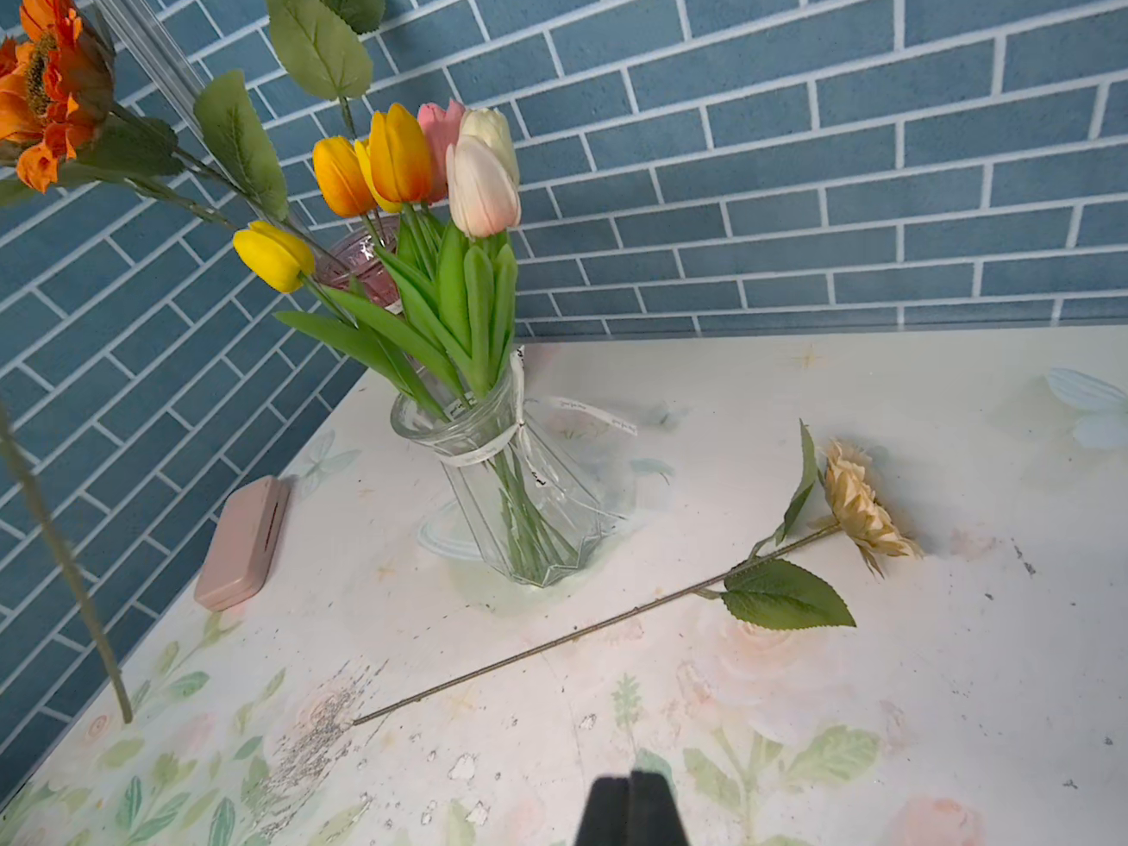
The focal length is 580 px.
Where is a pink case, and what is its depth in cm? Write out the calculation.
Pixel: (253, 514)
Edges: (221, 609), (269, 476)
Apparent size = √((269 − 221)² + (609 − 476)²) = 141 px
Physical size ≈ 15.3 cm
Depth = focal length × physical size / apparent size = 580 × 15.3 / 141 = 62.9 cm
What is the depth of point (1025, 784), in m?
0.316
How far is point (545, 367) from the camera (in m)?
0.725
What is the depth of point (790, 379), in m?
0.568
